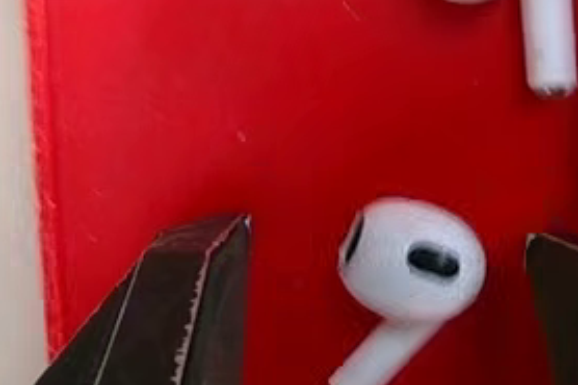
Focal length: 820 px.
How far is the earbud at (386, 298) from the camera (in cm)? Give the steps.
True size ≈ 1.7 cm
Opposite edges: (339, 249), (427, 340)
Size in the image = √((427 - 339)² + (340 - 249)²) = 127 px
Depth = focal length · true size / size in the image = 820 · 1.7 / 127 = 11.0 cm
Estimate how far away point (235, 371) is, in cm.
9.5
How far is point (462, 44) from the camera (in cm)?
10.5
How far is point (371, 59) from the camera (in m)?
0.103
